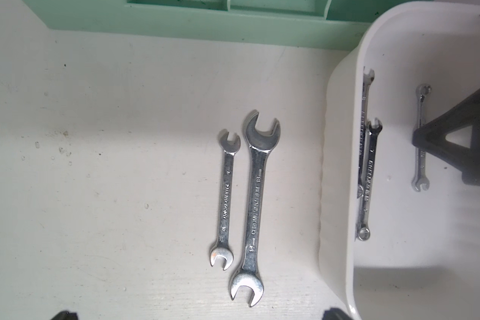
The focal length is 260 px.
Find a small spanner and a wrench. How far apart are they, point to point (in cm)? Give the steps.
Small spanner: pixel (374, 128), depth ≈ 25.2 cm
Wrench: pixel (220, 252), depth ≈ 24.6 cm
Offset across the image ≈ 19.0 cm
Depth offset = 25.2 − 24.6 = 0.6 cm
Straight-line distance = √(offset across the image² + depth offset²) = √(19.0² + 0.6²) = 19.0 cm
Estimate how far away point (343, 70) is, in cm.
21.1
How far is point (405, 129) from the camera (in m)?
0.255
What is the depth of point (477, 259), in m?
0.233
